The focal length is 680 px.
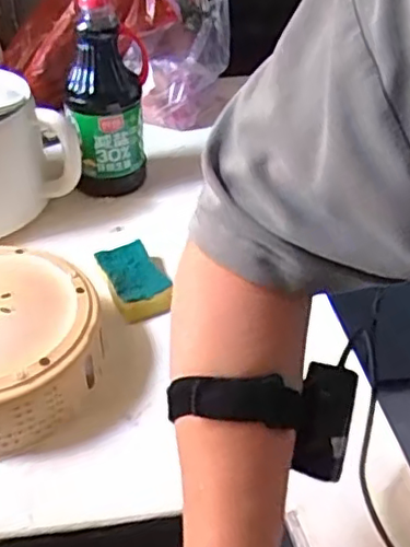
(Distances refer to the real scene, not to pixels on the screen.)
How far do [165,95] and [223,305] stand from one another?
68.2 cm

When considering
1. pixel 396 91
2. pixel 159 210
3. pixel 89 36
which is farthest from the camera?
pixel 159 210

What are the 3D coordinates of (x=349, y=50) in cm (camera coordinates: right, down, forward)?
(6.1, -9.5, 29.0)

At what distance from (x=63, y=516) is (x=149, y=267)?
289mm

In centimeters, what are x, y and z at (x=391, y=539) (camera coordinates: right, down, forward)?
(13.8, 19.8, 53.9)

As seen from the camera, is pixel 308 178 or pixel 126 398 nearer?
pixel 308 178

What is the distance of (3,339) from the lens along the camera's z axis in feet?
1.90

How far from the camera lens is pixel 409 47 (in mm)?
274

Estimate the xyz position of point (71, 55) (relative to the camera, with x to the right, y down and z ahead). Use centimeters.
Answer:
(-19.9, -32.5, 98.8)

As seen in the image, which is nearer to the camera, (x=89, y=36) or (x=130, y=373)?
(x=130, y=373)

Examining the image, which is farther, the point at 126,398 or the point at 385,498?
the point at 126,398

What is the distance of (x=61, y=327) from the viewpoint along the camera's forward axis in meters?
0.59

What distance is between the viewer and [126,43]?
97.8 cm

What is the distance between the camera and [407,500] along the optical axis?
0.56m

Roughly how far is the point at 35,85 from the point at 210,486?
76.6cm

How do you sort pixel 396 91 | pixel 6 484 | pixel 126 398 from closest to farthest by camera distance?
pixel 396 91 < pixel 6 484 < pixel 126 398

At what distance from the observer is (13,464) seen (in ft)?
1.85

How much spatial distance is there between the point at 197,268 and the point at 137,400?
0.26 metres

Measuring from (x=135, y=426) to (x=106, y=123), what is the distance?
38.1cm

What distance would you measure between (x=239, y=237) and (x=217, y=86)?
2.412 feet

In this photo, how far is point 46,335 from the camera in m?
0.59

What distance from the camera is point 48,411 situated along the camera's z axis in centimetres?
57.3

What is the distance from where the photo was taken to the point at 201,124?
1024 mm
